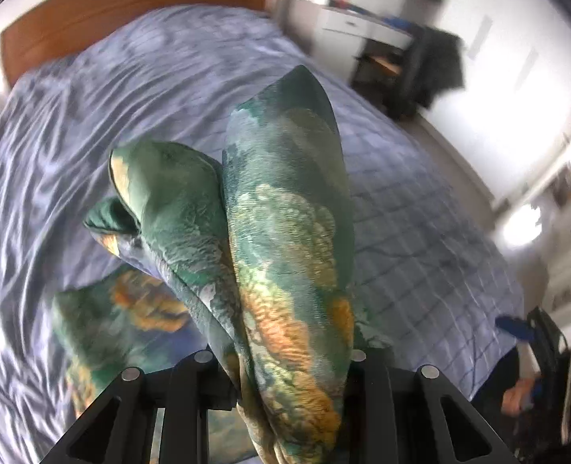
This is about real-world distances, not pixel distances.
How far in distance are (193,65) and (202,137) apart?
49.2cm

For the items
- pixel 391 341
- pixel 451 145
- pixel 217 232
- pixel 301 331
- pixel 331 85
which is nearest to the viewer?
pixel 301 331

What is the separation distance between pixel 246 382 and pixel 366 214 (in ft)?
1.135

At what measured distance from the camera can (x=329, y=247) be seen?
81mm

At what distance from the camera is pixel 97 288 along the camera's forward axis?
24.7 centimetres

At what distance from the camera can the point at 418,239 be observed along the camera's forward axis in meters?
0.366

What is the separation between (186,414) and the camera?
0.048m

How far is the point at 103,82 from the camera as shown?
1.930ft

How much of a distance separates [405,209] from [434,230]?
0.066 meters

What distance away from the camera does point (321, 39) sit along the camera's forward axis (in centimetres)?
122.5

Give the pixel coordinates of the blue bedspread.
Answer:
(27,275)

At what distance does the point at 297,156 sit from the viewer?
0.086 m

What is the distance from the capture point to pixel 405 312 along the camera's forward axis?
28.6cm

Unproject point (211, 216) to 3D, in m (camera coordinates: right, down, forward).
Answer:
(-0.033, -0.007, 0.106)

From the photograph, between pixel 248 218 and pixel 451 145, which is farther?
pixel 451 145

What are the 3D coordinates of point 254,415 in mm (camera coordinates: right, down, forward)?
(-11, 67, 72)

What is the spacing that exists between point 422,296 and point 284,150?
31.3 centimetres

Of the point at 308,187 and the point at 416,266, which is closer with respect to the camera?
the point at 308,187
